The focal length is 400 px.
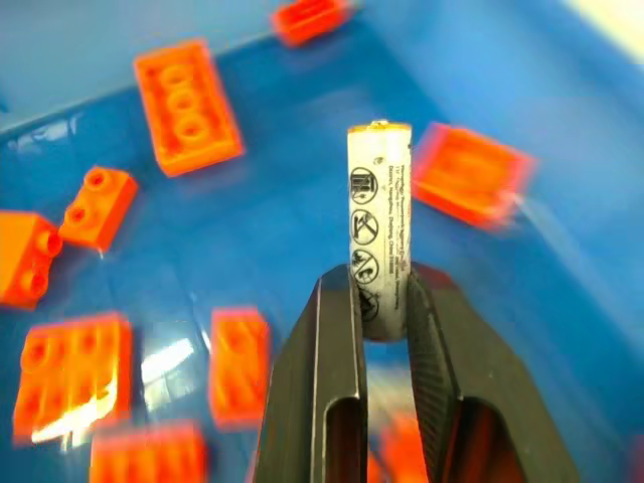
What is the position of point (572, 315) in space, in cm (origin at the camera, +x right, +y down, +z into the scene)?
(9.5, 2.8, 14.6)

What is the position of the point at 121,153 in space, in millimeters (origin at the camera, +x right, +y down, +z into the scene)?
(-93, -42, 188)

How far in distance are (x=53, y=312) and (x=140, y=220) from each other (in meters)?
0.049

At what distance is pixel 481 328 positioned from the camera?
0.070 metres

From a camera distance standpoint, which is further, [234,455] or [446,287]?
[234,455]

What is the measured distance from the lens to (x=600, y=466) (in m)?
0.127

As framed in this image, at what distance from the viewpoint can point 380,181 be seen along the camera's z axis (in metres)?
0.085

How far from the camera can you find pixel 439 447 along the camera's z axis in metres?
0.064

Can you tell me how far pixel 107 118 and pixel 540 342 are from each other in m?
0.216

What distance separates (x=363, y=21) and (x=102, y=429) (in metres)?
0.223

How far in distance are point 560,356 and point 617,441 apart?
0.097 feet

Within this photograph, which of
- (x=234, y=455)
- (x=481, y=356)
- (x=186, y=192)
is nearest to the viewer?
(x=481, y=356)

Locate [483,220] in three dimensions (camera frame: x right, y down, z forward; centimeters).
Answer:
(6.6, -0.8, 15.8)

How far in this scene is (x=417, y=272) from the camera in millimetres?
88

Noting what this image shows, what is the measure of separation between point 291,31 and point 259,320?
0.148 metres

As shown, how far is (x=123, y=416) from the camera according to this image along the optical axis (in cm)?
13.7

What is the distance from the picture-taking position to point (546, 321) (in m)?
0.146

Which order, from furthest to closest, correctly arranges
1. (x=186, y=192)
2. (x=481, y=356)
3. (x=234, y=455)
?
(x=186, y=192)
(x=234, y=455)
(x=481, y=356)

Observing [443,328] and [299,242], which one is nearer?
[443,328]

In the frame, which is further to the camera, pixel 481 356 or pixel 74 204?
pixel 74 204

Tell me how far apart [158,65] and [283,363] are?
0.577 feet

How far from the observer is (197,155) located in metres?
0.173

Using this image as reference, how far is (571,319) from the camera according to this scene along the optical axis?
14.6 centimetres
